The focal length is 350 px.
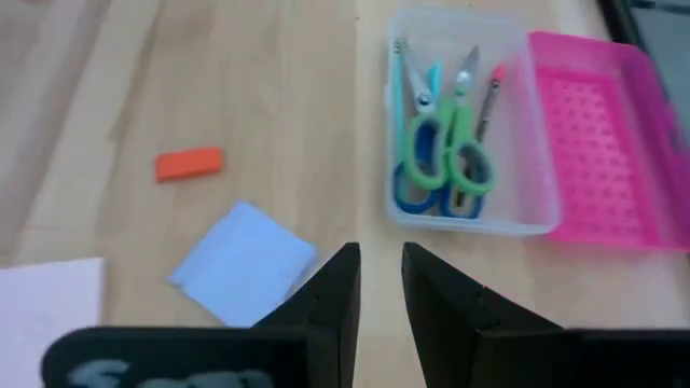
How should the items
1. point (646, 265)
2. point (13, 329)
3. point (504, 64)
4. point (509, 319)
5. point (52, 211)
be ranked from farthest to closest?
point (504, 64)
point (646, 265)
point (52, 211)
point (13, 329)
point (509, 319)

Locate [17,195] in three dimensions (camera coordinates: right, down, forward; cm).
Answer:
(-23.6, 0.0, 24.8)

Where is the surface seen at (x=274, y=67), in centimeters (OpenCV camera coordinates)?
(-6.7, -11.9, 32.1)

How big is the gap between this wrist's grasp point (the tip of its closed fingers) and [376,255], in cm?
16.0

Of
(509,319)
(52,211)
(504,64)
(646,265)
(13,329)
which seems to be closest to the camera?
(509,319)

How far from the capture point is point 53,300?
0.22 meters

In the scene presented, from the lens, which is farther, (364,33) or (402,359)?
(364,33)

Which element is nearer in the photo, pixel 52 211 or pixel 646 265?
pixel 52 211

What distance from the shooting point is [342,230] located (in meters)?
0.27

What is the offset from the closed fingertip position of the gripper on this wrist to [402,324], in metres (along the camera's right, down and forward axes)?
(0.030, 0.074, 0.141)

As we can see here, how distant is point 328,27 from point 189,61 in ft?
0.45

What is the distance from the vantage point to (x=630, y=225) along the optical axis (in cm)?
30.2

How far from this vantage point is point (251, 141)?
11.39 inches

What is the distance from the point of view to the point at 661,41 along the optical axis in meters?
0.39

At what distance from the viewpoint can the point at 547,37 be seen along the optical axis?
344mm

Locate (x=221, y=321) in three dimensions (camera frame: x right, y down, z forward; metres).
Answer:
(-0.084, 0.084, 0.233)

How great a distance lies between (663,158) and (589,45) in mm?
131

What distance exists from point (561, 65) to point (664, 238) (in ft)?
0.63

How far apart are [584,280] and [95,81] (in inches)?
17.29

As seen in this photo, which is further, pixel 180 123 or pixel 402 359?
pixel 180 123

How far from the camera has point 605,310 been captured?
0.27m

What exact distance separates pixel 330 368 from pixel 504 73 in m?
0.36

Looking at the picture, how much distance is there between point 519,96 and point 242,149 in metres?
0.25

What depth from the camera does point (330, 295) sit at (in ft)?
0.23

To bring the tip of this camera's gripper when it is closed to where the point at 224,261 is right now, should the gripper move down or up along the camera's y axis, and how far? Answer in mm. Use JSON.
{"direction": "down", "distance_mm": 28}

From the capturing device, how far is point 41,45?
0.975 ft

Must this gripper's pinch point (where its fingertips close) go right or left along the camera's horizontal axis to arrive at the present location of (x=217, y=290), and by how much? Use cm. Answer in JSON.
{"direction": "left", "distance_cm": 9.9}
